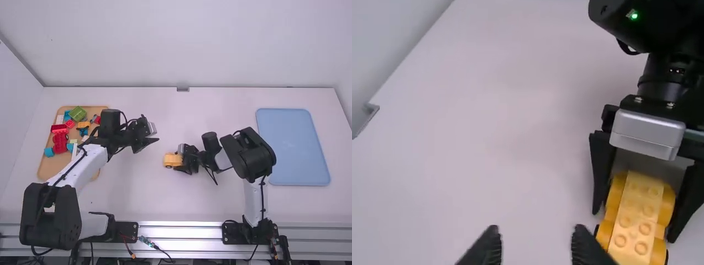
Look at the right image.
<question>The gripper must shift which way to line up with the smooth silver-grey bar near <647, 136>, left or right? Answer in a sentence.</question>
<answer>Relative to the gripper, the smooth silver-grey bar near <647, 136> is on the right.</answer>
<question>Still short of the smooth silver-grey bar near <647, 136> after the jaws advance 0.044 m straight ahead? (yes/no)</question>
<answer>Yes</answer>
